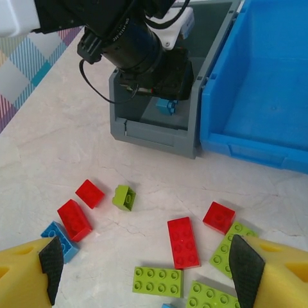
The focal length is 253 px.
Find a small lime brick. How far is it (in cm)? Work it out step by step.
Location: (124, 197)
Edge pixels: (121, 208), (127, 186)
Span in the image = sqrt((127 - 121)^2 + (208 - 186)^2) = 23 px
True span ≈ 3.6 cm
Depth = focal length * true span / span in the image = 253 * 3.6 / 23 = 39.6 cm
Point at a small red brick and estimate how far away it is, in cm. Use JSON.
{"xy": [220, 218], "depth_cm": 33.0}
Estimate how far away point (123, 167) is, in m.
0.450
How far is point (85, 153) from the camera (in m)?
0.500
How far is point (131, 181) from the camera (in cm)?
42.9
